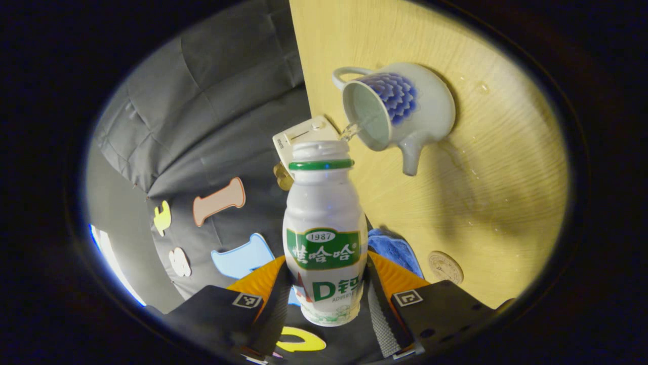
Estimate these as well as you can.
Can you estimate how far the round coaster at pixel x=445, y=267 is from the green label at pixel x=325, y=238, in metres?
0.275 m.

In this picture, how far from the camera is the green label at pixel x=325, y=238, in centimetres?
8.5 cm.

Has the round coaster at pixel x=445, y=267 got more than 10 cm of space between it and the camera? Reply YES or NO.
YES.

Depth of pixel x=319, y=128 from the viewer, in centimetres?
37.9 cm.

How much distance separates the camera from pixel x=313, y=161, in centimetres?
8.7 cm.

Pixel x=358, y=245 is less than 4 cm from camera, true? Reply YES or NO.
NO.

